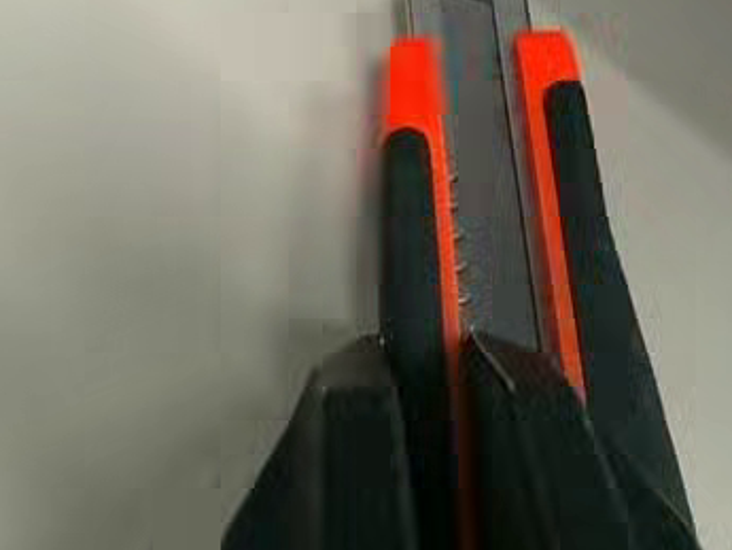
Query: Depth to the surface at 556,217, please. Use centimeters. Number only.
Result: 10.8
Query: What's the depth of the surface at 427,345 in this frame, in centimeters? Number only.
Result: 9.9
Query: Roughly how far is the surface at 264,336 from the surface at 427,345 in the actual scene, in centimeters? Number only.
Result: 2.0
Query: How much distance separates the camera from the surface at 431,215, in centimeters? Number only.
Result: 10.8
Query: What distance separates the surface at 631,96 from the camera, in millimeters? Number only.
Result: 120
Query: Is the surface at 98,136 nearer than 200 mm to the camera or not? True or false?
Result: true
